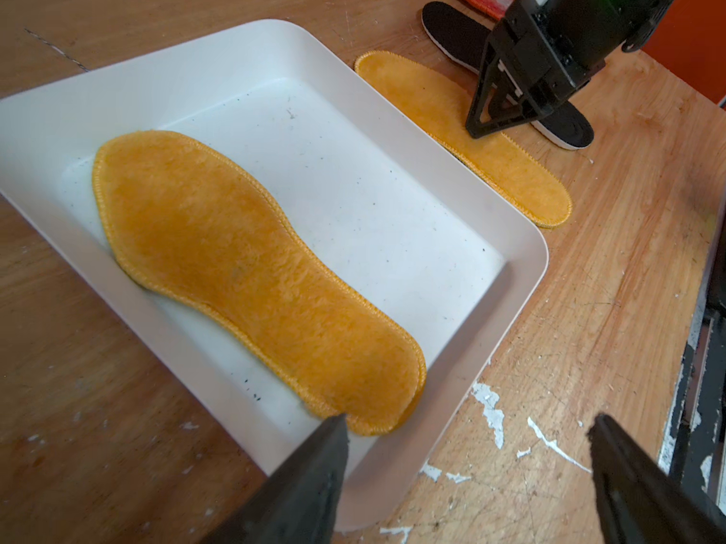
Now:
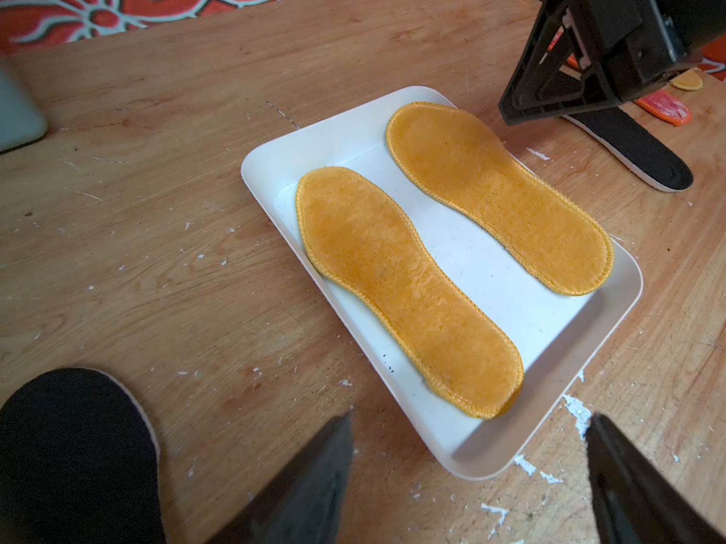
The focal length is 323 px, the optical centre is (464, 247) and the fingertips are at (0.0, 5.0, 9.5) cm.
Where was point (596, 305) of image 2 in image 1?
[505, 281]
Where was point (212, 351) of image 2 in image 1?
out of view
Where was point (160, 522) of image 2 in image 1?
out of view
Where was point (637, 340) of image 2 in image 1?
[543, 310]
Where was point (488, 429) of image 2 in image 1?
[386, 445]
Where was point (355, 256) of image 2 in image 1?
[194, 256]
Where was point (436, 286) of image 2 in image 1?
[314, 283]
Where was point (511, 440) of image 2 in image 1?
[417, 451]
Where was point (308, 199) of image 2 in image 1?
[114, 180]
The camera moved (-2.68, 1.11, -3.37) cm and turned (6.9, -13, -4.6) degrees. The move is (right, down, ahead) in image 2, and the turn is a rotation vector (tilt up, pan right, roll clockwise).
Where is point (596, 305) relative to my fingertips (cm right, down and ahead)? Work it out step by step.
Match in image 1: (505, 281)
Lens distortion: small
Without the rotation = (505, 281) rotated by (-6.9, 13, 4.6) degrees = (580, 331)
Shift in y = 331 - 305 = 26 px
Pixels from centre = 331 - 247 = 84 px
Depth = (focal length * move down - pixels from centre * move ahead) / shift = (323 * 1.11 - 84 * (-3.37)) / 26 = (358.53 - (-283.08)) / 26 = 641.61 / 26 = 24.7 cm
Right of the camera ≈ 10.1 cm
Down from the camera ≈ 4.2 cm
Offset = (right, down, depth) - fingertips = (10.1, 4.2, 24.7) - (0.0, 5.0, 9.5) = (10.1, -0.8, 15.2) cm
Would the fingertips close on that exact spot? no
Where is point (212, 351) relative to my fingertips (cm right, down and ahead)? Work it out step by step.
Match in image 1: out of view, so can't triangulate
Estimated depth ≈ 20.7 cm
Right of the camera ≈ -16.3 cm
Down from the camera ≈ 6.3 cm
Offset = (right, down, depth) - fingertips = (-16.3, 6.3, 20.7) - (0.0, 5.0, 9.5) = (-16.3, 1.3, 11.2) cm
Would the fingertips close on that exact spot? no
